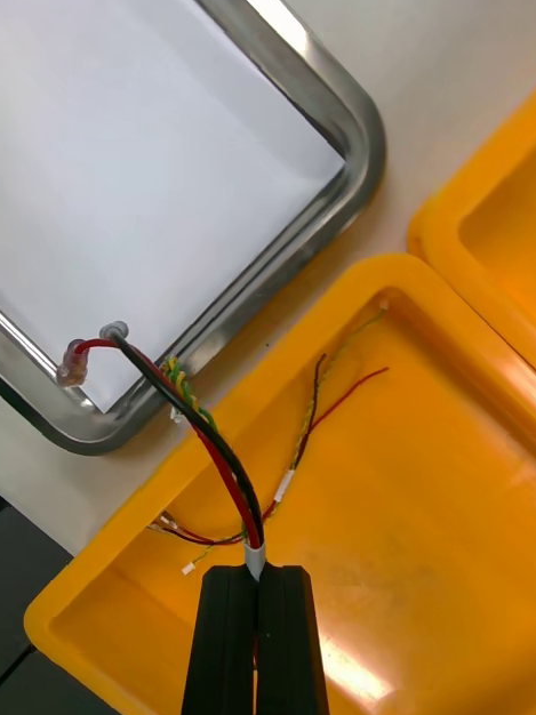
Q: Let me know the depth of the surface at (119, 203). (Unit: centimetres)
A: 26.2
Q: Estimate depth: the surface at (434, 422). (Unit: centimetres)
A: 27.8
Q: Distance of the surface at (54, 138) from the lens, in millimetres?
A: 255
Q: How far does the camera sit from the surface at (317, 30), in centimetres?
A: 23.6
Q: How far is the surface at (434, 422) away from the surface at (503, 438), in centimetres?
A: 4.3
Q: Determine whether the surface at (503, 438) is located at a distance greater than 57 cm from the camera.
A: No.
